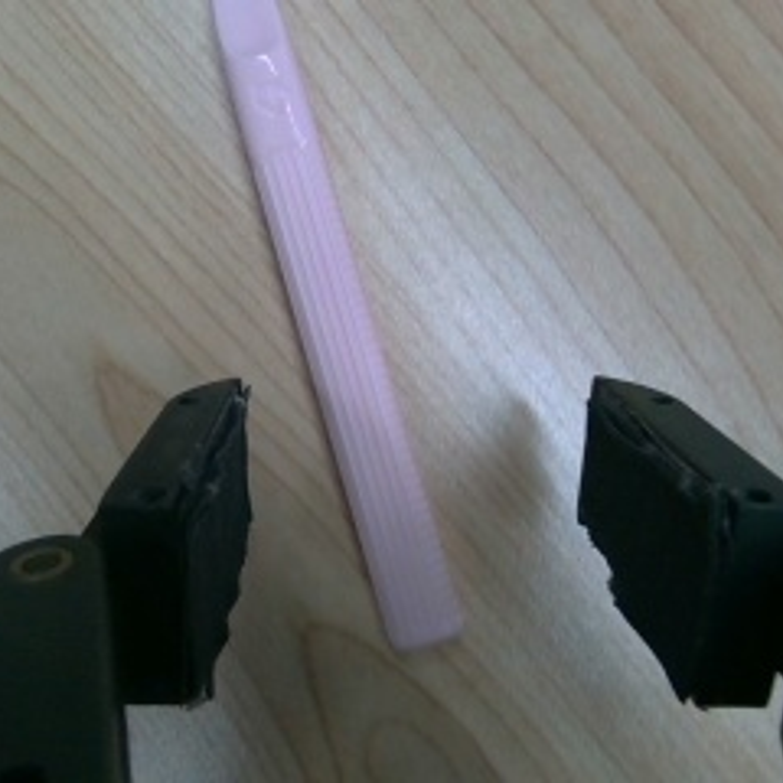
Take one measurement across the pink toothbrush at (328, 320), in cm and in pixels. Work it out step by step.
Real span ≈ 1.2 cm
Endpoints: (298, 330), (367, 309)
Span in pixels = √((367 − 298)² + (330 − 309)²) = 72 px
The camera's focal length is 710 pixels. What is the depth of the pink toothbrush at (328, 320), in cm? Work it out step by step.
Distance from the camera = focal length × real span / span in pixels = 710 × 1.2 / 72 = 11.8 cm
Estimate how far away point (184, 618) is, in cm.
7.0
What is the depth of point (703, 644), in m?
0.072
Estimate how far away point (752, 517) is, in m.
0.067
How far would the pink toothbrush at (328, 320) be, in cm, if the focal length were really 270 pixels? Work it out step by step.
Distance from the camera = focal length × real span / span in pixels = 270 × 1.2 / 72 = 4.5 cm
